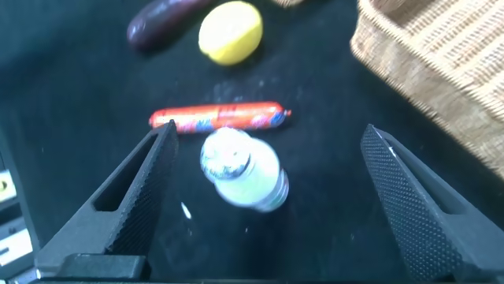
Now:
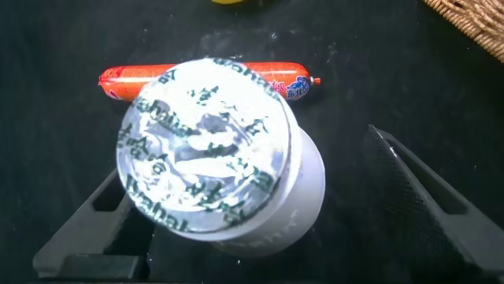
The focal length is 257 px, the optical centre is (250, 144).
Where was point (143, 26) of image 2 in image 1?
[174, 80]
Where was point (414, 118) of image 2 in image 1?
[351, 133]
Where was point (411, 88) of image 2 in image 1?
[349, 114]
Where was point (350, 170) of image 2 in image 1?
[312, 167]
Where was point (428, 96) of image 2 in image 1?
[360, 118]
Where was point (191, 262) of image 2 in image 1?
[216, 232]
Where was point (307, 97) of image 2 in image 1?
[284, 123]
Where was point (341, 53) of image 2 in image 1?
[305, 93]
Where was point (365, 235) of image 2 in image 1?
[322, 207]
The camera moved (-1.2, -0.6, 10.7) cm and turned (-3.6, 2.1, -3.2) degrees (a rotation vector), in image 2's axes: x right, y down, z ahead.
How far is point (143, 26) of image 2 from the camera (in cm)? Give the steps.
In image 1: (174, 80)
Lens distortion: small
With the camera's turn undone = (174, 80) rotated by (3.6, -2.1, 3.2) degrees = (166, 57)
Shift in y = 57 - 26 = 31 px
Pixels from centre = 57 - 144 = -87 px
Depth = (focal length * move down - pixels from centre * move ahead) / shift = (257 * (-0.6) - (-87) * 10.7) / 31 = (-154.2 - (-930.9)) / 31 = 776.7 / 31 = 25.1 cm
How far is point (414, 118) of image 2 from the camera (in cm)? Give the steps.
In image 1: (351, 133)
Lens distortion: small
With the camera's turn undone = (351, 133) rotated by (3.6, -2.1, 3.2) degrees = (342, 122)
Shift in x = 342 - 414 = -72 px
Pixels from centre = 342 - 250 = 92 px
Depth = (focal length * move right - pixels from centre * move ahead) / shift = (257 * (-1.2) - 92 * 10.7) / (-72) = (-308.4 - 984.4) / (-72) = -1292.8 / (-72) = 18.0 cm
